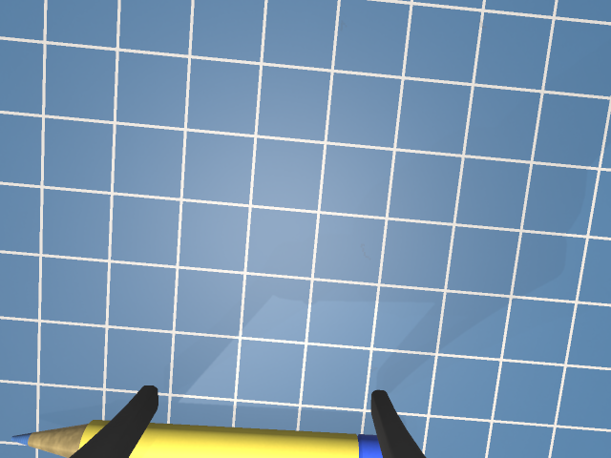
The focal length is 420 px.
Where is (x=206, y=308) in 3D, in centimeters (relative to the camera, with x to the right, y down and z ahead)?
(-2.9, 2.3, 12.4)

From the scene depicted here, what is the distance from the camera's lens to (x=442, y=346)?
12.6 cm

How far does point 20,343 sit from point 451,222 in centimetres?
13.0

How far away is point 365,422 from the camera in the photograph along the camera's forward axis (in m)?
0.128

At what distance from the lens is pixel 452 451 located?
130 mm

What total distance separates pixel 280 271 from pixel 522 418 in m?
0.086

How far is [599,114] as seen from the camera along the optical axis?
11.8 centimetres

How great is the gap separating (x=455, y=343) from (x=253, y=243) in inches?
2.62

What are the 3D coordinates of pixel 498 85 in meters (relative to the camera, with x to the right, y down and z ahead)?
(0.053, -0.040, 0.117)

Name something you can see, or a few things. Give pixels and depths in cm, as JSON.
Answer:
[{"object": "marker", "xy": [213, 442], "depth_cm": 11.8}]

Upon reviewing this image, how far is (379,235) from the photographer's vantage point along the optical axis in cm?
12.2

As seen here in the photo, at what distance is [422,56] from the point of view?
0.380 feet

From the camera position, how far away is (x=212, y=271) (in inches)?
4.82

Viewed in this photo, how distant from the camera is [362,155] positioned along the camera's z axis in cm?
11.9
